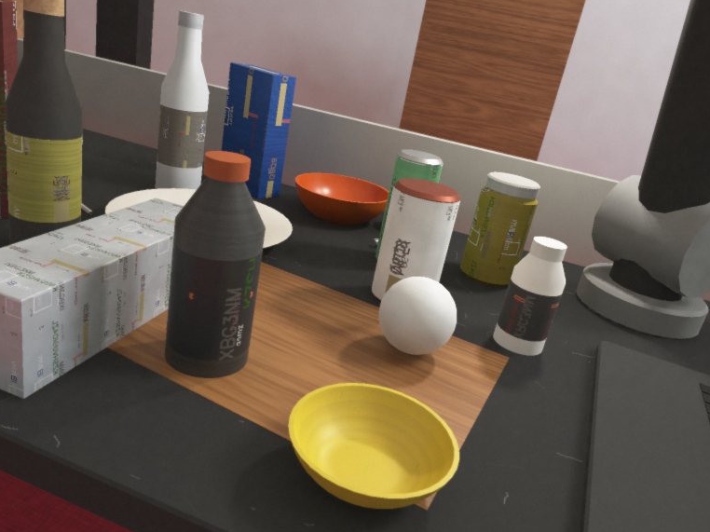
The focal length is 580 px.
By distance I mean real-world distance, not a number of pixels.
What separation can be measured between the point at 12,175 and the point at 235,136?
0.384m

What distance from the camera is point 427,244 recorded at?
0.556m

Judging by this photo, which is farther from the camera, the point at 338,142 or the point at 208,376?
the point at 338,142

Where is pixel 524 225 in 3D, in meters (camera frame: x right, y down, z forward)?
(0.193, -0.046, 0.665)

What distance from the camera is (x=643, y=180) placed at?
0.646 meters

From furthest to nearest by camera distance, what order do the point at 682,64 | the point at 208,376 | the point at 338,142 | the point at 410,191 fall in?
1. the point at 338,142
2. the point at 682,64
3. the point at 410,191
4. the point at 208,376

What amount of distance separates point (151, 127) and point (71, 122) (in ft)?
1.899

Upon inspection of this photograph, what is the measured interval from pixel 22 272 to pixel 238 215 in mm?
139

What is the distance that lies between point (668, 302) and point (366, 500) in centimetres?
49.5

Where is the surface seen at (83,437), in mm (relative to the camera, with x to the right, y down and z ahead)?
(-160, 101, 344)

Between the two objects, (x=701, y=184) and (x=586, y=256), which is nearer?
(x=701, y=184)

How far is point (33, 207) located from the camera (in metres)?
0.513

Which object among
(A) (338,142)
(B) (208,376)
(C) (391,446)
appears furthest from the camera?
(A) (338,142)

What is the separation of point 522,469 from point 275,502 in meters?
0.170

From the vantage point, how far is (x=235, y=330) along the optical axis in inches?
16.31

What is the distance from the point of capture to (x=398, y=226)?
0.559 metres

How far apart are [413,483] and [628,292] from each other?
42.4 cm

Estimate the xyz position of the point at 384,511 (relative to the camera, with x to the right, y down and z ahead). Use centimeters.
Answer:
(1.7, 14.0, 33.5)

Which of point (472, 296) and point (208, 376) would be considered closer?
point (208, 376)

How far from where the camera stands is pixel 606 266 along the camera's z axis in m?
0.733

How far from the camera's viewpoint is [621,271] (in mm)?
675

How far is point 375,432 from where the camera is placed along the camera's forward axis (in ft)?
1.271

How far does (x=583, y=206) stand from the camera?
86.1cm
